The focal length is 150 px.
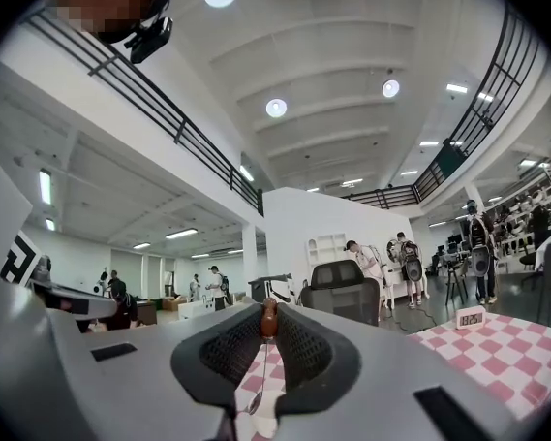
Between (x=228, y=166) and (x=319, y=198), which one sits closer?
(x=228, y=166)

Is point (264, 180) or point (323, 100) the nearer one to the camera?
point (323, 100)

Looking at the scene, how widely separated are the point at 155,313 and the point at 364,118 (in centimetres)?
1023.0

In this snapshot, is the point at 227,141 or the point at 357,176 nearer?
the point at 227,141

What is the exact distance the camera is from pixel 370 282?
827 millimetres

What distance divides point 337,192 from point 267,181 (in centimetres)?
483.6

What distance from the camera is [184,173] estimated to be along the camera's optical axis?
70.98 inches

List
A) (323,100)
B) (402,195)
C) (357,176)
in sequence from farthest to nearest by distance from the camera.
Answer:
1. (357,176)
2. (402,195)
3. (323,100)

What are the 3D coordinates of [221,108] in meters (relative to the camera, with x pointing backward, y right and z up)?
(-3.265, -1.399, 3.012)

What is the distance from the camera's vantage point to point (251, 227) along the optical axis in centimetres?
359.2

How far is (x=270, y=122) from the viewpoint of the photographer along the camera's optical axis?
515.4 cm

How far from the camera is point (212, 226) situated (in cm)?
413.8

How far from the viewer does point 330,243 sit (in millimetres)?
3645

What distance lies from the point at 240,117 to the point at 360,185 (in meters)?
8.242

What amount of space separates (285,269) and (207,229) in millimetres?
2658

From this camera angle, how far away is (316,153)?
267.10 inches

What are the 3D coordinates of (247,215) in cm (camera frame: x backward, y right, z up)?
(-350.0, -67.7, 12.0)

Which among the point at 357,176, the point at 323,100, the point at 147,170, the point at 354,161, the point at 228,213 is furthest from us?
the point at 357,176

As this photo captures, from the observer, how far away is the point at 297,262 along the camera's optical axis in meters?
3.793

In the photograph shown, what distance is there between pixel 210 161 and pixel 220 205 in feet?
3.207

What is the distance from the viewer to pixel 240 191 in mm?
3903

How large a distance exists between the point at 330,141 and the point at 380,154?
3199mm

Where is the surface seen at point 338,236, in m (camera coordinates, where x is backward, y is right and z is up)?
(-3.665, 1.647, -0.391)
